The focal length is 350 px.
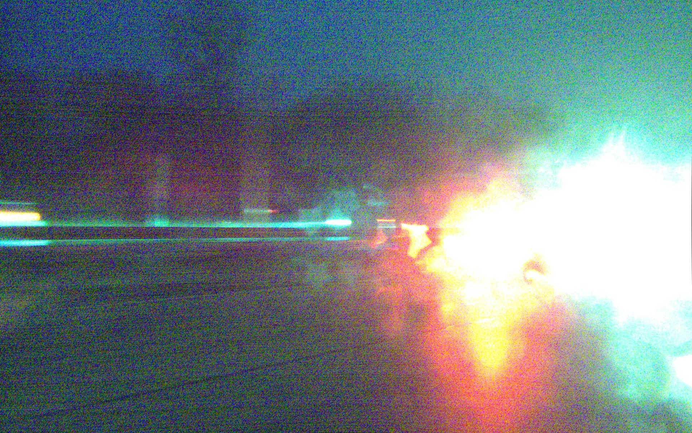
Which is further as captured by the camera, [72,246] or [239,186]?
[239,186]

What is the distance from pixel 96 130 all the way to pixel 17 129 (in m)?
5.85

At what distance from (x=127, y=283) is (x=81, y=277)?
80cm

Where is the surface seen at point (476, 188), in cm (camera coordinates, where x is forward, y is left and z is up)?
(1352, -486, 110)

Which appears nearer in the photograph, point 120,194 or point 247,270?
point 247,270

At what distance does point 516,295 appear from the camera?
7.05 metres

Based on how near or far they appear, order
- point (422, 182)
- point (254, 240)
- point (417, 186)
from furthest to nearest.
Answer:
1. point (422, 182)
2. point (417, 186)
3. point (254, 240)

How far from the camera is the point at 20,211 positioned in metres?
13.3

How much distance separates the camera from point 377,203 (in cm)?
3402

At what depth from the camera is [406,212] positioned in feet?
111

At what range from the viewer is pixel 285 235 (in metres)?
11.0

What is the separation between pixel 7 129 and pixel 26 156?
346 inches

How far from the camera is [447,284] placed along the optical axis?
7.39 metres

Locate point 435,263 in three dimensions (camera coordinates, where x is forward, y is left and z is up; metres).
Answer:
(7.62, -1.88, -0.92)

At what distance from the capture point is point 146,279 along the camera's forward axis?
24.0ft

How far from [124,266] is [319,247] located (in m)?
4.61

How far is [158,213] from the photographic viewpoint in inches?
936

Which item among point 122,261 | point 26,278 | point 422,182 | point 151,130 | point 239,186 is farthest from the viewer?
point 422,182

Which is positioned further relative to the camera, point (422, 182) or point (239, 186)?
point (422, 182)

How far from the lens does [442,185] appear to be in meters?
41.8

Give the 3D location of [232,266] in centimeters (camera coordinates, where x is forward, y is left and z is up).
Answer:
(830, 271, -107)

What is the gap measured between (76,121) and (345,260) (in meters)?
28.8

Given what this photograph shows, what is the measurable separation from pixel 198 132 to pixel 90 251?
2403 cm
